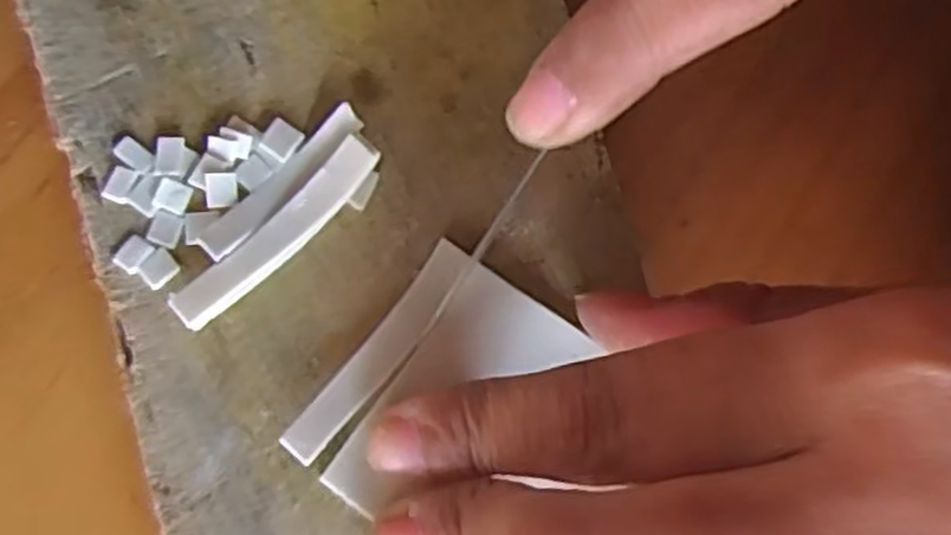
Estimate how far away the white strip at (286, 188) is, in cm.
17.0
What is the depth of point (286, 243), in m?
0.165
